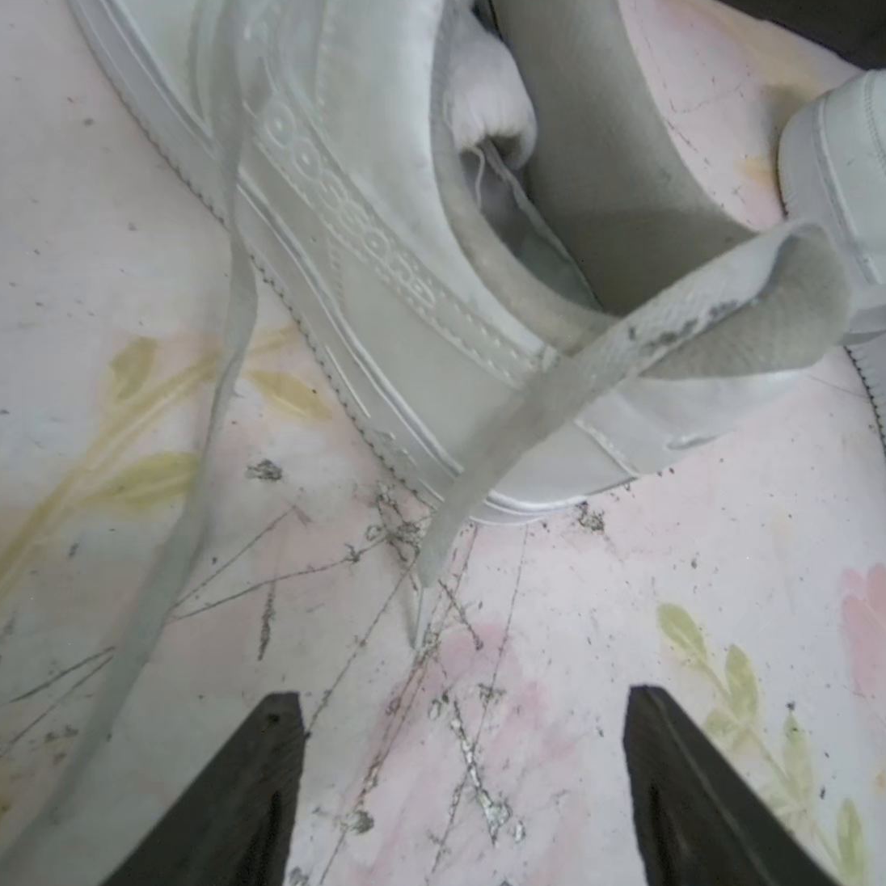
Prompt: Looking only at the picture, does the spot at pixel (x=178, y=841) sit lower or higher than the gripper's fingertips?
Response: Lower

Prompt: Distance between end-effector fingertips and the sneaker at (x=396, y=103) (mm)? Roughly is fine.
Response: Roughly 104 millimeters

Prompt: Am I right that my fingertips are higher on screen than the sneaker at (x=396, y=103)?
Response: No

